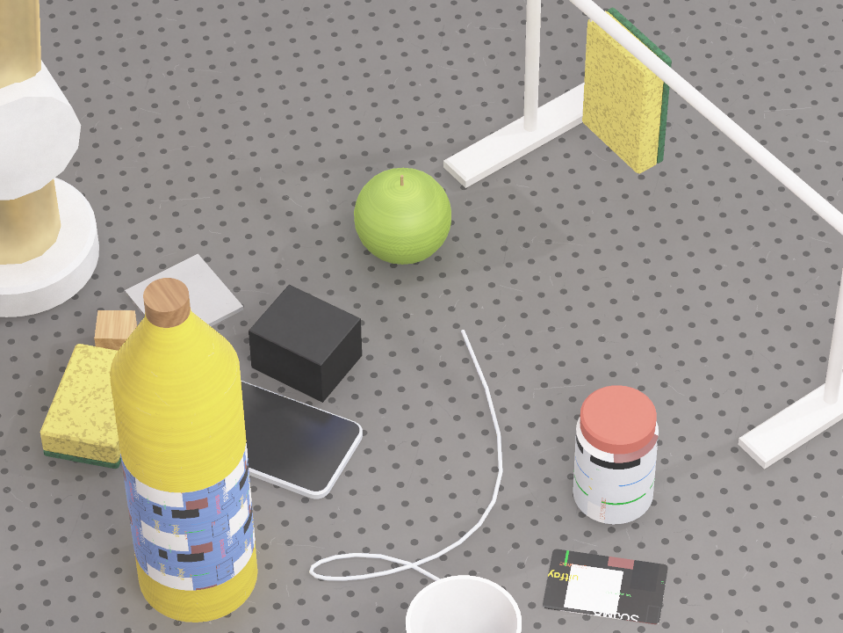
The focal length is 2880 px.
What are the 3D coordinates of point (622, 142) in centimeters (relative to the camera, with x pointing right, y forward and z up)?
(15.9, 228.3, 13.8)

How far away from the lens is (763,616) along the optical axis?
6.873 feet

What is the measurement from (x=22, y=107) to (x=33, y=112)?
0.012 metres

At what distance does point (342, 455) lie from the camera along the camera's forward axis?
7.168 ft

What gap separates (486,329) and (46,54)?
48.9cm

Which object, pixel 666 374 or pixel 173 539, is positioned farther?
pixel 666 374

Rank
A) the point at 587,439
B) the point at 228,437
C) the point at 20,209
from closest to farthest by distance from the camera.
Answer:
1. the point at 228,437
2. the point at 587,439
3. the point at 20,209

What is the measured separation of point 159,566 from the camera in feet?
6.736

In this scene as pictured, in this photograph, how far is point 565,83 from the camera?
2.456 metres

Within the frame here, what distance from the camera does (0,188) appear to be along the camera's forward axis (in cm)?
218.6

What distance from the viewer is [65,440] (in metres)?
2.175

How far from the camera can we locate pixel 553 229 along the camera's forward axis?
2.346 metres

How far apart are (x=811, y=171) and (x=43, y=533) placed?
708mm

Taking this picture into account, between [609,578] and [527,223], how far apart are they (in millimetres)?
360

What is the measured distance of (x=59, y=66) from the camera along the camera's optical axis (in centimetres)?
247.6

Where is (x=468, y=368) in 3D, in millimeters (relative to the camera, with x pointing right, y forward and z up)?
(37, 2251, -41)

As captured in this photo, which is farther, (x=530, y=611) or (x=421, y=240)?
(x=421, y=240)
